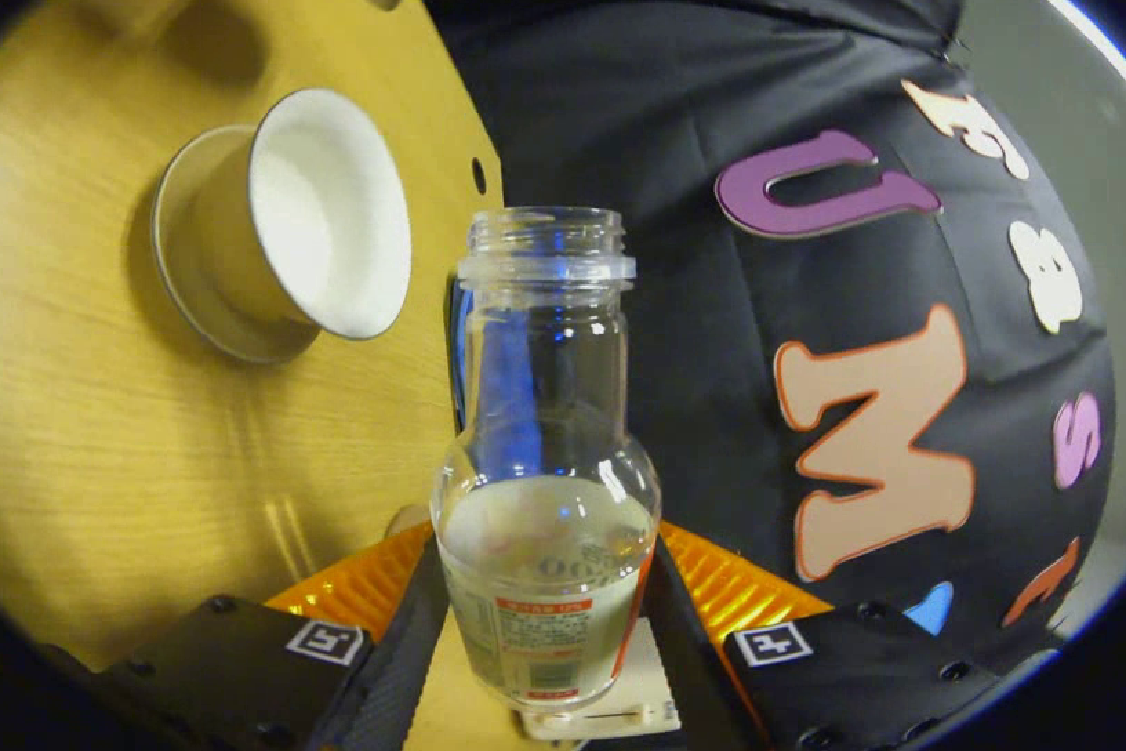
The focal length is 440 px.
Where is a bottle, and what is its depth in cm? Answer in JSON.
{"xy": [545, 486], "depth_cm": 9.7}
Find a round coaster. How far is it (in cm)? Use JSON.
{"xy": [257, 341], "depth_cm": 14.1}
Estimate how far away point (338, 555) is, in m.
0.178
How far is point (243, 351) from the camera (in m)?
0.134
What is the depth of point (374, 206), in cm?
17.2
